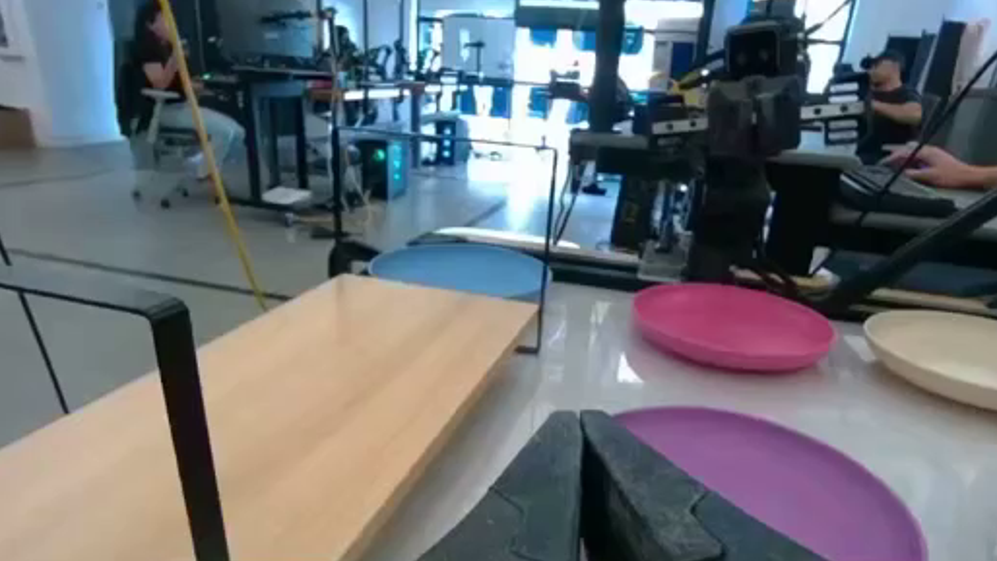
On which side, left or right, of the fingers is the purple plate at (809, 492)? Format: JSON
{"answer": "right"}
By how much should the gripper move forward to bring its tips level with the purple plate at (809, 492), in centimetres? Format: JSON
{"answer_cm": 23.6}
